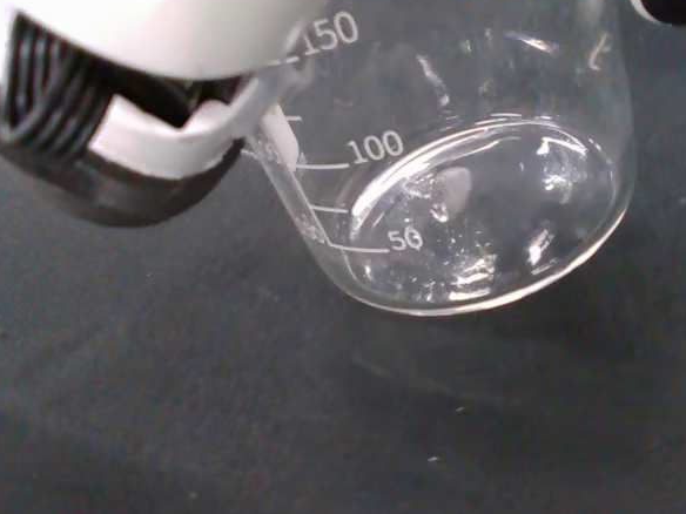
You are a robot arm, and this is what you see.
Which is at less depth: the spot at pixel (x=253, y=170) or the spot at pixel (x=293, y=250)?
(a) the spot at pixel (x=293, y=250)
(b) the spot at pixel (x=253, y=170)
a
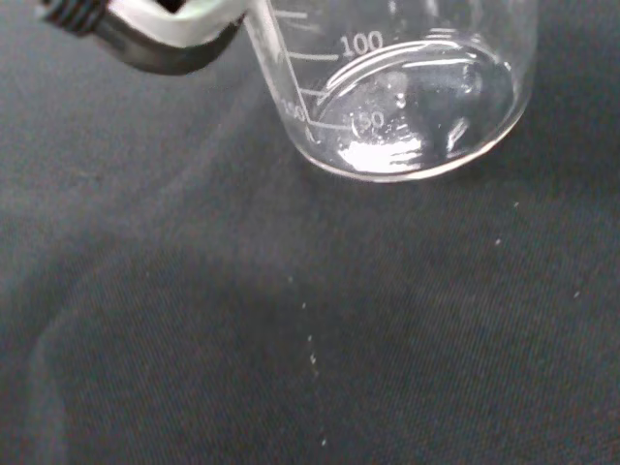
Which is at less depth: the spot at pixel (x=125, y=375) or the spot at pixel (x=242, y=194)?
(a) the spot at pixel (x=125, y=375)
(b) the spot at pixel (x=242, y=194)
a
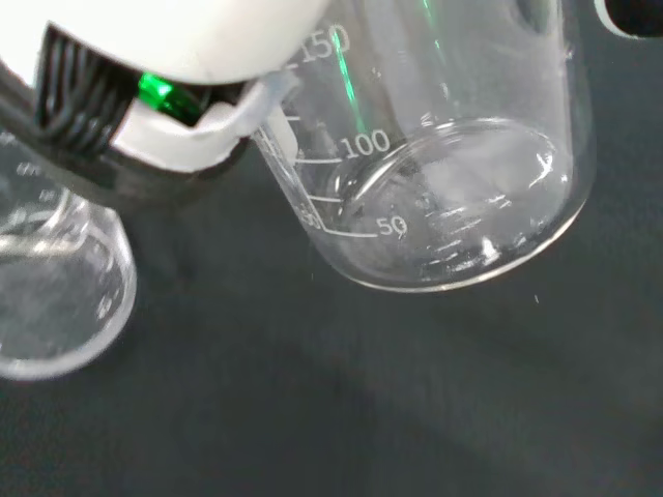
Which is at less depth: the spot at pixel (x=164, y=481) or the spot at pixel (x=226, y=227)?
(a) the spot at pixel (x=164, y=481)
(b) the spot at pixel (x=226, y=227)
a
